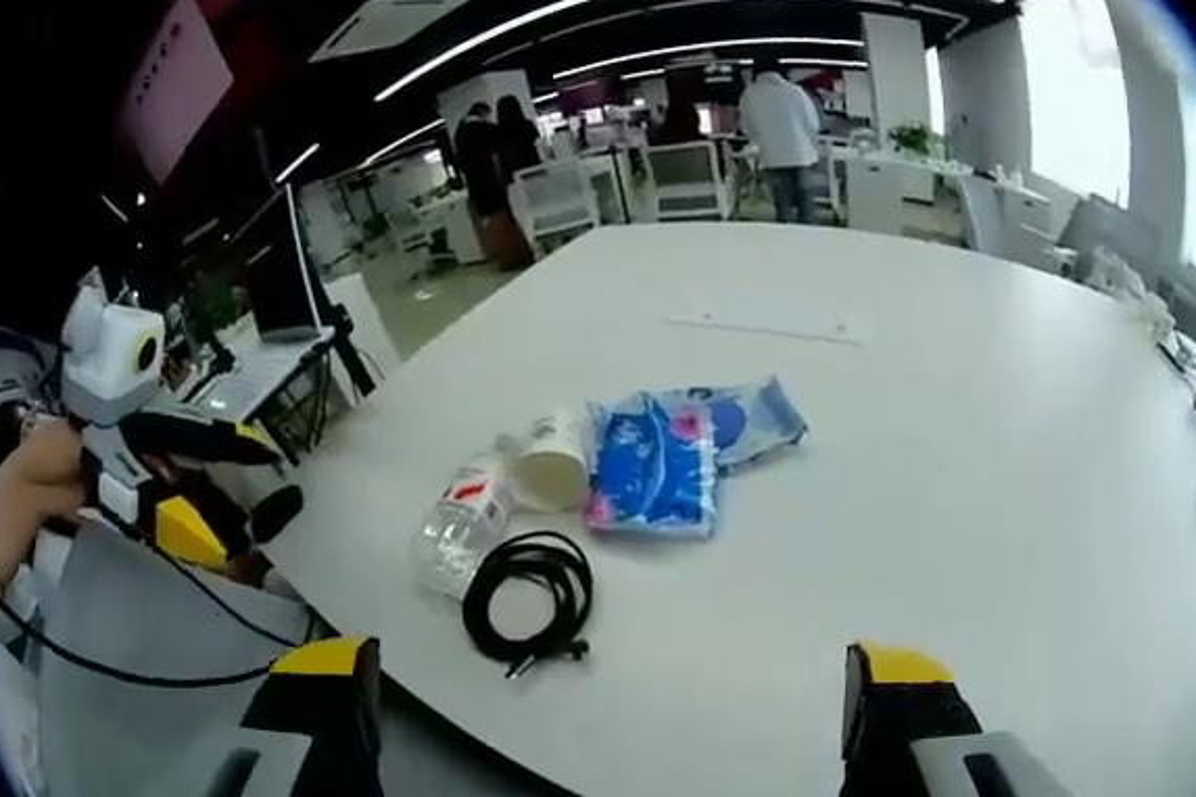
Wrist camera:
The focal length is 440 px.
The true width of the bottle at <464, 528> is 2.5 inches.
The distance from the camera to the smaller blue packet at <654, 487> is 14.1 inches.
Seen from the camera, the bottle at <464, 528> lies at a depth of 14.0 inches.
